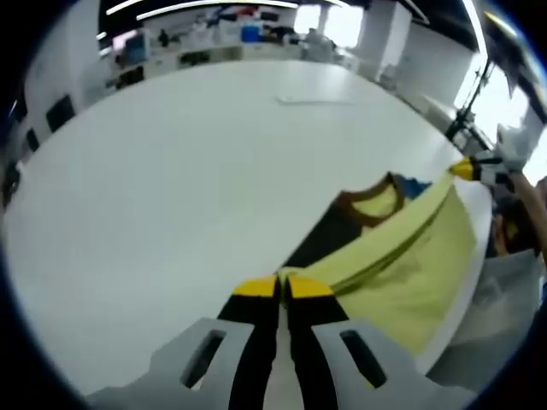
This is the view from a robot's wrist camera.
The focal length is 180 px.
The yellow garment at pixel (402, 272) has a depth from the camera of 0.160m.
Along the camera's viewing axis, the brown collar at pixel (369, 203) is 0.229m out.
The spot at (206, 299) sits 0.141m from the camera.
The white table at pixel (171, 171) appears at a camera distance of 0.227m.
Weighing the spot at (355, 161) against the spot at (425, 161) for camera distance, the nearer is the spot at (355, 161).
The depth at the spot at (403, 237) is 0.154m.
